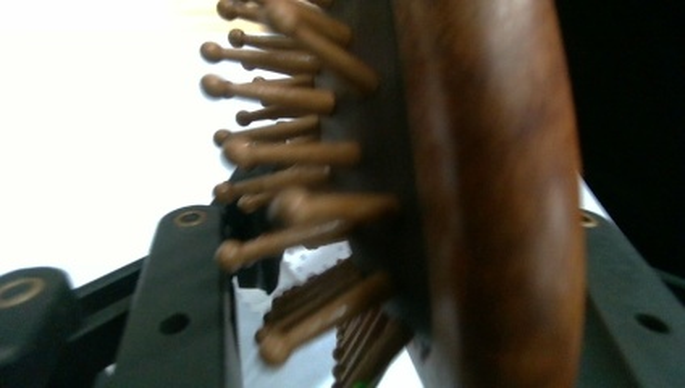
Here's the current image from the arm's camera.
point (172,99) camera depth: 0.230 m
point (70,235) camera depth: 0.171 m
point (26,107) camera depth: 0.186 m
